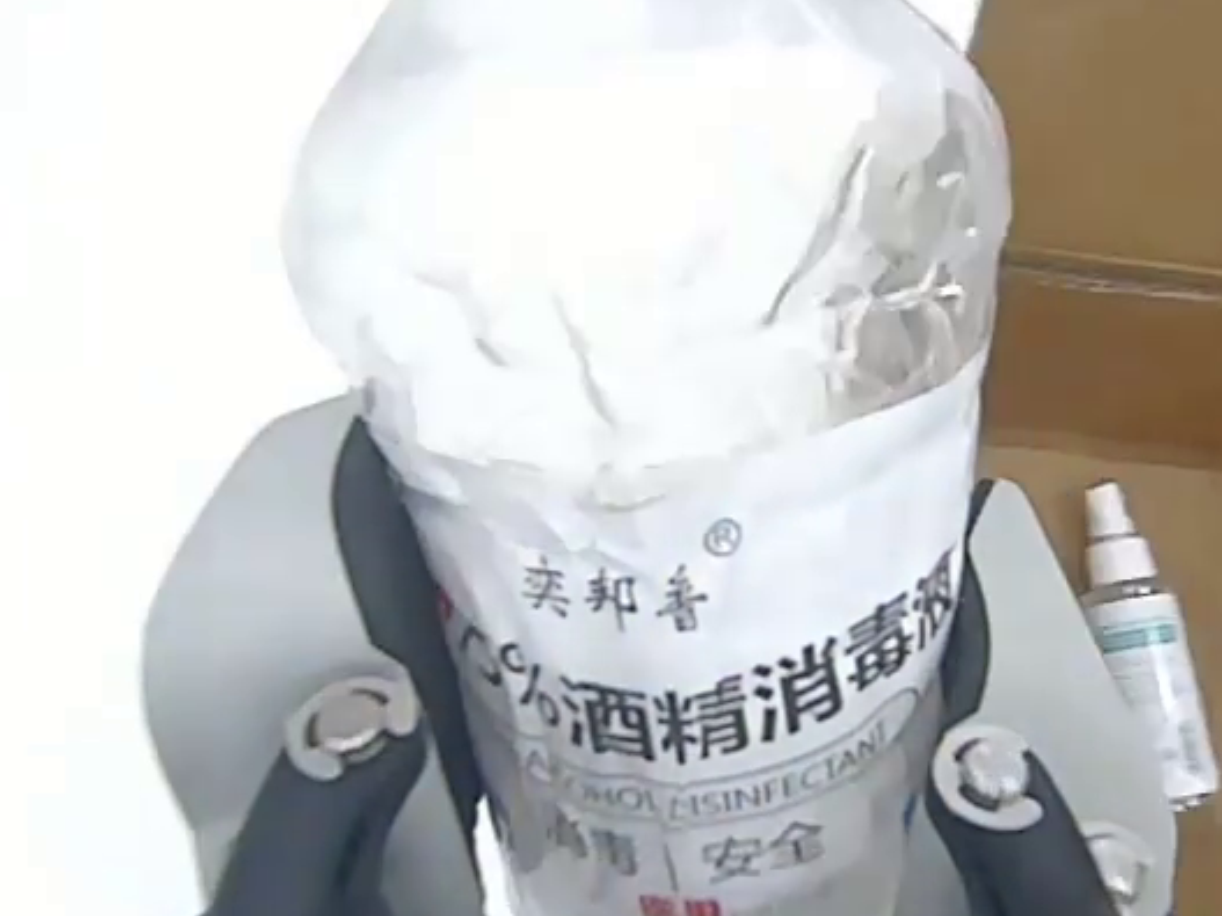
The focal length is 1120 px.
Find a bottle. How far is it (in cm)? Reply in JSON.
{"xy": [645, 212], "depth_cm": 8.0}
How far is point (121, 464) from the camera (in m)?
0.495
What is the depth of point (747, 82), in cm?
8.2
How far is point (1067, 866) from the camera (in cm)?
8.5
